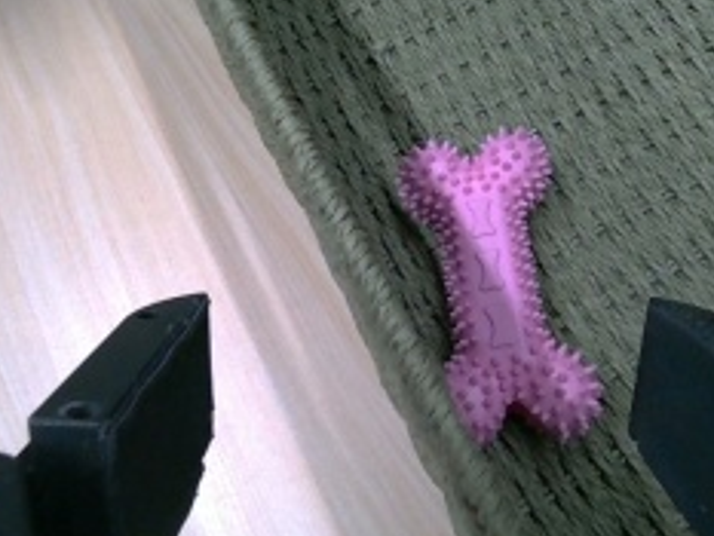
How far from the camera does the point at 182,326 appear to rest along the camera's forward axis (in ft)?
0.294

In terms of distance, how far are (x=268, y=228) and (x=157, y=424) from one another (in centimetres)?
21.6

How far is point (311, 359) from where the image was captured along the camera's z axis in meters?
0.265

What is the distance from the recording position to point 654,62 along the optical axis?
0.287m

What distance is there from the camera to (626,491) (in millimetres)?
226

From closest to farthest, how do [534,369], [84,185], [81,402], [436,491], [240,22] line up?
[81,402] < [240,22] < [534,369] < [436,491] < [84,185]

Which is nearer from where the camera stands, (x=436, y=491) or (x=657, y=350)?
(x=657, y=350)

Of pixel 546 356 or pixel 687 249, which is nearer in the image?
pixel 546 356

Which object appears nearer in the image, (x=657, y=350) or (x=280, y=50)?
(x=657, y=350)

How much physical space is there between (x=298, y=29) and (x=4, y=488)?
292 mm

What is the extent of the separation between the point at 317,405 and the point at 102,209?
139 millimetres

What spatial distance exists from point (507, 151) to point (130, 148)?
178mm

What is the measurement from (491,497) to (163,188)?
22.9 cm

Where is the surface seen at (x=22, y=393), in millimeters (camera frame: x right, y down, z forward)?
(-142, 53, 280)

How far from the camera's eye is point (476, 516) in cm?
12.7

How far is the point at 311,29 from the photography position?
320mm

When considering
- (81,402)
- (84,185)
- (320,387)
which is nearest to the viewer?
(81,402)

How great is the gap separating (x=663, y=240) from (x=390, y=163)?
113mm

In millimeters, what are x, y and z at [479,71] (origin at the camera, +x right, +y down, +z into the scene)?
(54, -87, 298)

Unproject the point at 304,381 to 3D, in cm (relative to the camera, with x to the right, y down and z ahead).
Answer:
(-2.0, 4.5, 26.2)

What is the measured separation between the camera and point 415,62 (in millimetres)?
304

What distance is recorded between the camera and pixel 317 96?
30.7 centimetres

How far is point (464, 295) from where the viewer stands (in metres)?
0.237
